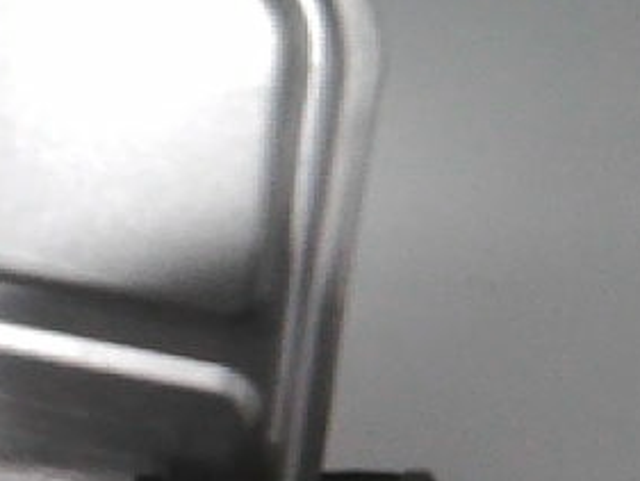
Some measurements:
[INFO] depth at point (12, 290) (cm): 13.2
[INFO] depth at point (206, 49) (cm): 11.6
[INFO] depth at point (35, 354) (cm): 12.9
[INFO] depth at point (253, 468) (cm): 11.3
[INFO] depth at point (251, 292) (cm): 12.5
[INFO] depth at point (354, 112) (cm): 11.2
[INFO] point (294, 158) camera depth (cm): 11.7
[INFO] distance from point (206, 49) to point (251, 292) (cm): 2.7
